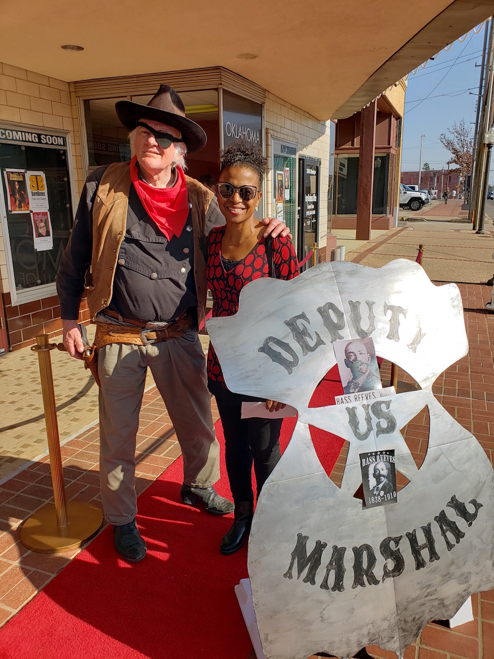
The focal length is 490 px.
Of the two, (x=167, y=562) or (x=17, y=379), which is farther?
(x=17, y=379)

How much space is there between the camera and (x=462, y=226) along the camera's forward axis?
965 inches

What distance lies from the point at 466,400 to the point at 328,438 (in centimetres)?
157

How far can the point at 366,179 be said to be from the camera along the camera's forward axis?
1677 cm

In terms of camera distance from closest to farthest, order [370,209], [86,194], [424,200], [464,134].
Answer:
[86,194] < [370,209] < [424,200] < [464,134]

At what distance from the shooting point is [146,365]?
95.1 inches

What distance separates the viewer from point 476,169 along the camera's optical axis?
86.8 feet

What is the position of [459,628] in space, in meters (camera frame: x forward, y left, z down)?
(2.07, -0.90, 1.26)

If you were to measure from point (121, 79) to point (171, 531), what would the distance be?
5.40m

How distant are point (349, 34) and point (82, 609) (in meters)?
5.16

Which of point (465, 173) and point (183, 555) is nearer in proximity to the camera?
point (183, 555)

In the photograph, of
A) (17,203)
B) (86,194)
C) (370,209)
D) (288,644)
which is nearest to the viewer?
(288,644)

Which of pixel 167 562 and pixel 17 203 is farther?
pixel 17 203

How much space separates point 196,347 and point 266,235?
2.51 ft

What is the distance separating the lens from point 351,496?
1.58 metres

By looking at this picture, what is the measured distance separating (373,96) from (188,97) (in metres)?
3.87

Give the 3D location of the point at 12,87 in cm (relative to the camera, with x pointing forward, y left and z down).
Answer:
(537, 255, -263)

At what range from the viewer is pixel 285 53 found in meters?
5.28

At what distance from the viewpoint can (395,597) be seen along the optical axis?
1.59 m

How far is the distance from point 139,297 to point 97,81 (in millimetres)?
4916

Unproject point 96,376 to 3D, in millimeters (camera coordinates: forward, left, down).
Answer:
(2398, 734, 227)

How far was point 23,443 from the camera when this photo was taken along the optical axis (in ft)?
11.9

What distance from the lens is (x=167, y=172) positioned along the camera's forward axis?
2.31 metres
